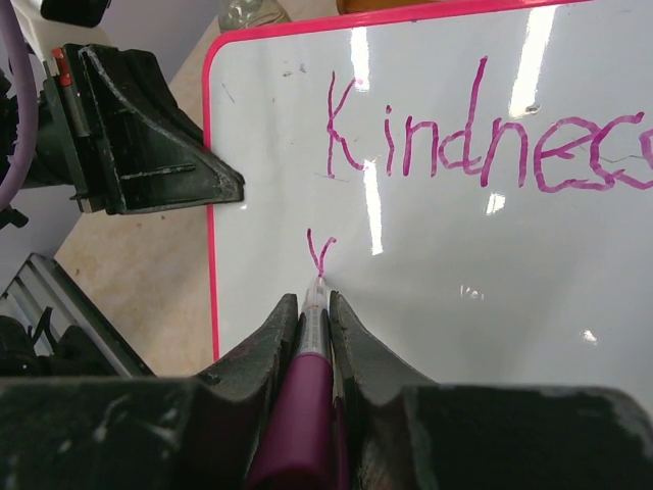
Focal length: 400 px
Are the camera and the point at [2, 338] less than 0.2 metres apart? Reply YES or NO. Answer: NO
Work out how far the magenta marker at pixel [306, 408] is from the camera's viewpoint. Answer: about 0.074 metres
How far into the scene is the point at [135, 268], counting from the camera? Answer: about 0.498 metres
What's the distance to the point at [126, 268] from the camera position? Answer: about 0.507 metres
Estimate the distance between the camera and the point at [507, 107]. Answer: about 0.151 metres
Checking: how far is the point at [124, 297] from my camera right now? Answer: about 0.487 metres
Hey, which is nearer the camera, the point at [114, 286] or the point at [432, 299]? Answer: the point at [432, 299]
